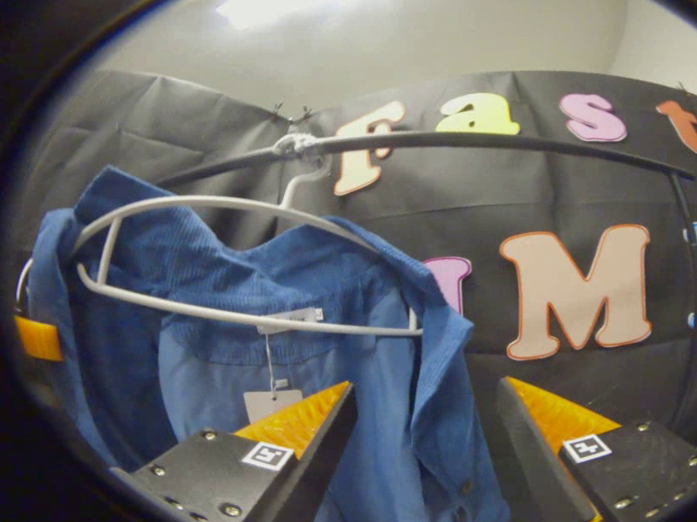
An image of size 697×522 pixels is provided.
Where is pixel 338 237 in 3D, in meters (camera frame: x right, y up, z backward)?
(-0.010, 0.024, -0.247)

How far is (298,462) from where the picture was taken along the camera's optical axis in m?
0.07

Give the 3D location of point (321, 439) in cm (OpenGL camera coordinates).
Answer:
(-1.7, -7.8, -8.6)

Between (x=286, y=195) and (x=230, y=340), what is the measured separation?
14.1cm

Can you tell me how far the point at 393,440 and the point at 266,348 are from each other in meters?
0.15

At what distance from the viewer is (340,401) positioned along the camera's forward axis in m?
0.12

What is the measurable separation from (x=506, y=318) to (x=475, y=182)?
364 mm

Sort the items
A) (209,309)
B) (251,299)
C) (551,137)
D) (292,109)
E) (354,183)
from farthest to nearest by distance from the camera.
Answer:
(292,109) → (354,183) → (551,137) → (251,299) → (209,309)

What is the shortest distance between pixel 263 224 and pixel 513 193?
2.307ft

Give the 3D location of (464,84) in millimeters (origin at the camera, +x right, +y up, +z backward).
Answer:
(325, 677, -667)

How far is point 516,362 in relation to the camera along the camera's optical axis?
453 mm

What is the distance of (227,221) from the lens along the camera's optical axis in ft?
2.51

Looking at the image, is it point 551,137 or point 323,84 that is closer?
point 551,137

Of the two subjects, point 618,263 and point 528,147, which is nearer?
point 528,147

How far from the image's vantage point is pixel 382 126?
76.4cm

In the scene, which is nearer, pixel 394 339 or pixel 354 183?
pixel 394 339

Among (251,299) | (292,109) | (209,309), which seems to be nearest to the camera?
(209,309)

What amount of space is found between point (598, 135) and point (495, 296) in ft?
1.88

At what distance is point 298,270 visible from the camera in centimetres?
24.2

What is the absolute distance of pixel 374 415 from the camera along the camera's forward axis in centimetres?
21.8

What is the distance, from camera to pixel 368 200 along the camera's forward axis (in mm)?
742

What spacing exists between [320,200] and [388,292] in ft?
2.17

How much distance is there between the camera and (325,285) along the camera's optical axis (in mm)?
240
